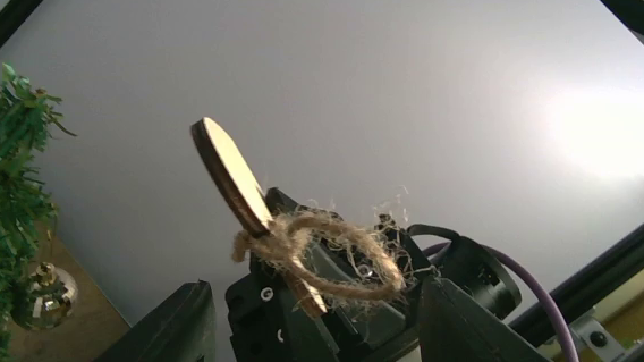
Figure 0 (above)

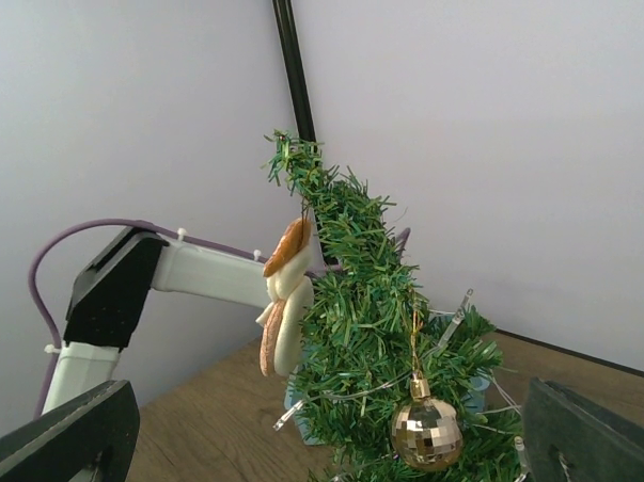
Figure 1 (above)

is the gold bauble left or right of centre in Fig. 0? Left.
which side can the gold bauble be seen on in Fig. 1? Right.
